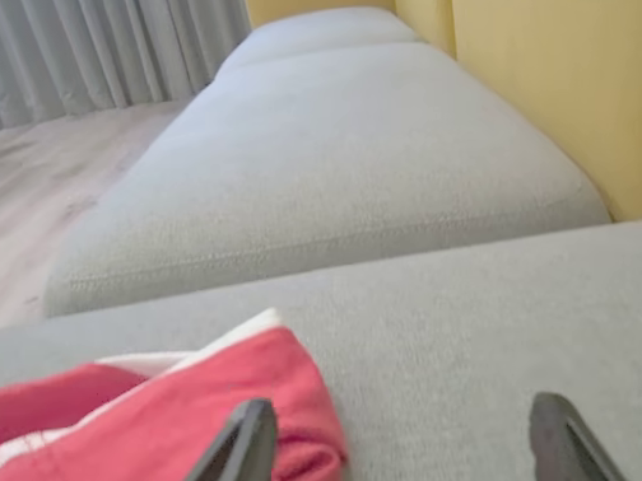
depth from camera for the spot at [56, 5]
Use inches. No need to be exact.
approx. 141 inches

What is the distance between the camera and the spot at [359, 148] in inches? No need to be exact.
approx. 28 inches

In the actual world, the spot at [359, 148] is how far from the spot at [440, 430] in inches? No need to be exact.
approx. 19 inches

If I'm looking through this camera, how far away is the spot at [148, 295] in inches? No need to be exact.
approx. 23 inches

